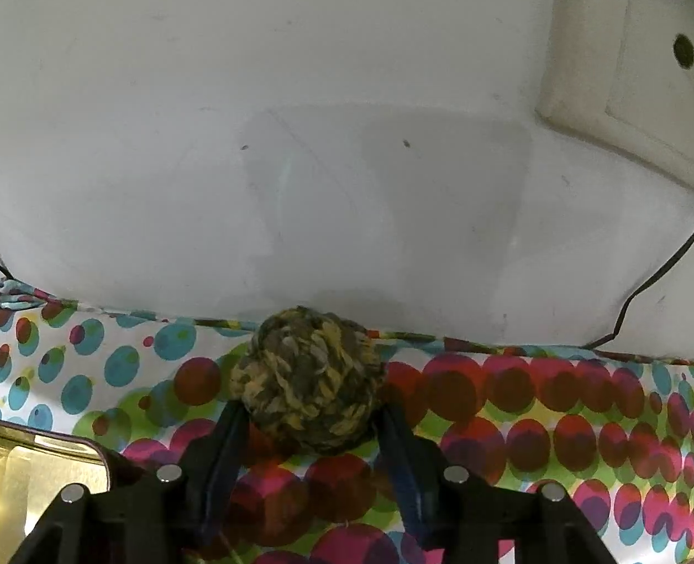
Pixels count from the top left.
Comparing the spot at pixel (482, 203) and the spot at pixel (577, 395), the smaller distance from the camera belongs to the spot at pixel (482, 203).
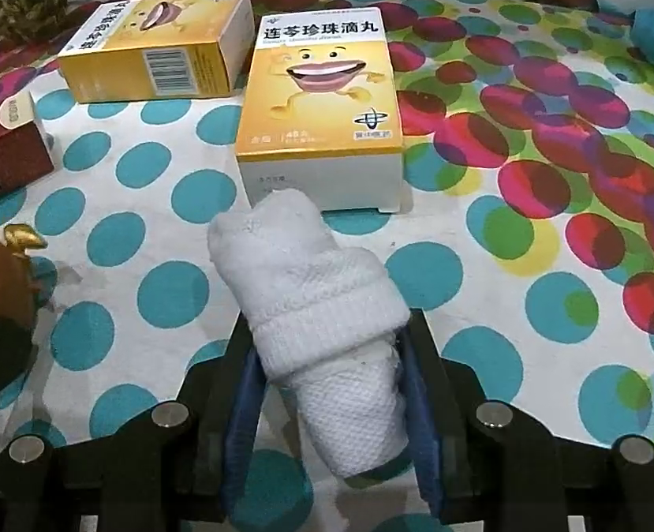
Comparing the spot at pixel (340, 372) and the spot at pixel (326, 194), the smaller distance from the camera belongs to the spot at pixel (340, 372).
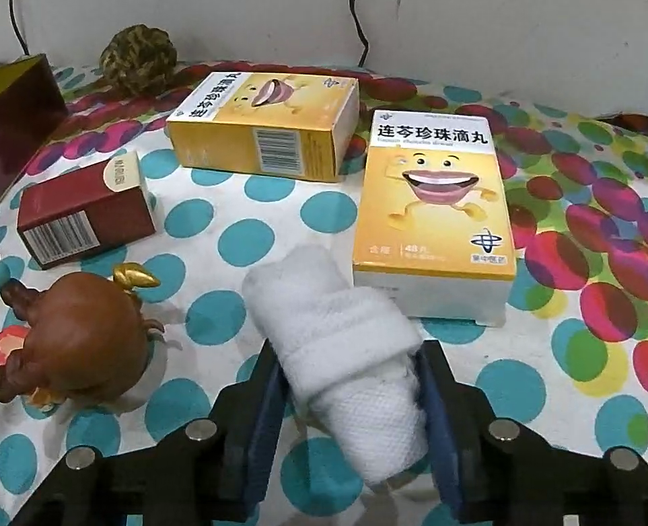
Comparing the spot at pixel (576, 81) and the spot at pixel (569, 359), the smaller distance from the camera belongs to the spot at pixel (569, 359).
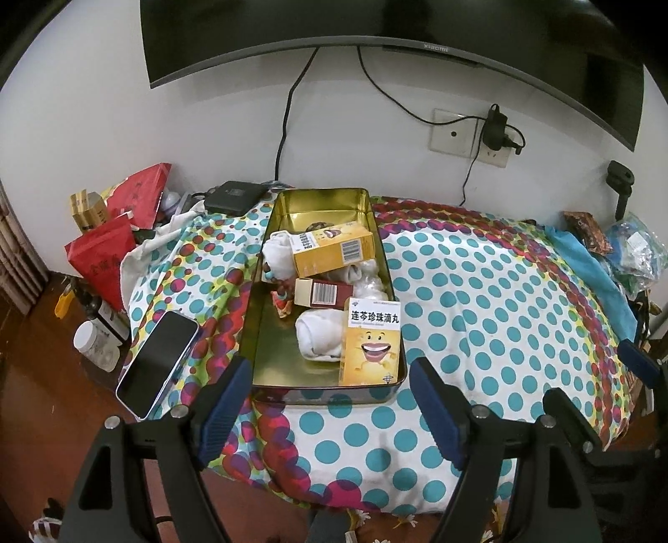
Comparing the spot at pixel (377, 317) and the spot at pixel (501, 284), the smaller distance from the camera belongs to the spot at pixel (377, 317).
